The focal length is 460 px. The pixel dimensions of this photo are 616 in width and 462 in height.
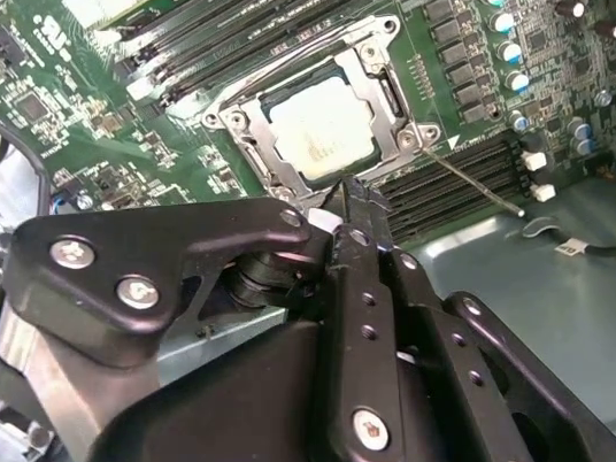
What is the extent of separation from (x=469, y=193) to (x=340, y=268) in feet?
0.54

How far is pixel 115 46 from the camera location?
206mm

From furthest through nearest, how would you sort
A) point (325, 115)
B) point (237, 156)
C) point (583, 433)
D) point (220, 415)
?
1. point (237, 156)
2. point (325, 115)
3. point (583, 433)
4. point (220, 415)

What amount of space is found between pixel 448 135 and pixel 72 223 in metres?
0.19

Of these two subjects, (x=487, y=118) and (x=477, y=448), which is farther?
(x=487, y=118)

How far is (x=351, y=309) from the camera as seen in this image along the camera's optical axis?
85 mm

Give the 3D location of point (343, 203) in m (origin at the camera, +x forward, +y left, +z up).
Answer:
(0.144, -0.011, 0.009)

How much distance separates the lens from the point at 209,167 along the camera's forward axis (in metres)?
0.24

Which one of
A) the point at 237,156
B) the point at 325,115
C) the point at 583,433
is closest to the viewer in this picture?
the point at 583,433

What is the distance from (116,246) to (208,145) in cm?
16.4

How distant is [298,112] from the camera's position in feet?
0.70

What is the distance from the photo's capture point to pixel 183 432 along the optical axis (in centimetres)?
5.7

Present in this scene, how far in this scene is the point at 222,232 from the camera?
0.307 ft

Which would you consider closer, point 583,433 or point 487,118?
point 583,433

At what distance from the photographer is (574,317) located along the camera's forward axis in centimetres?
18.8

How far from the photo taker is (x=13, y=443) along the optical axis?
238 mm

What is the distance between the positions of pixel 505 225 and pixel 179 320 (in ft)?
0.69

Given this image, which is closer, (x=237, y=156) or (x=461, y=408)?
(x=461, y=408)

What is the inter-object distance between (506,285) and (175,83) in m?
0.18

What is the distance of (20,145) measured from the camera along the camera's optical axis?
224 mm

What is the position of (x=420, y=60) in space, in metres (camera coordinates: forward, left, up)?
(0.207, -0.052, 0.079)

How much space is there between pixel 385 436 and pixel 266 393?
0.02m

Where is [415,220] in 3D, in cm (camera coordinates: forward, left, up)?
(25.3, -6.0, 0.6)
